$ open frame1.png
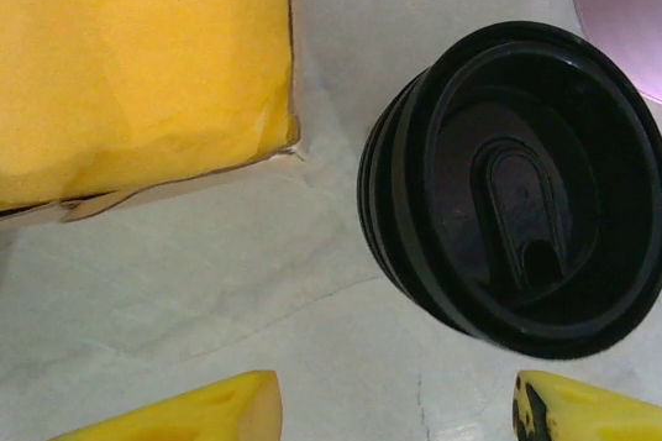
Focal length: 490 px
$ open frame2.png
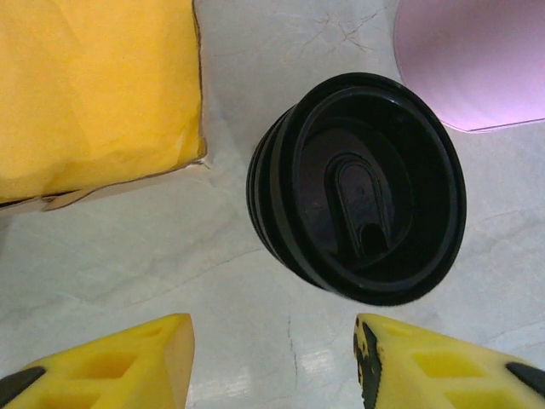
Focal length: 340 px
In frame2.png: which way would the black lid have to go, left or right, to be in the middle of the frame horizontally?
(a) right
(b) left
b
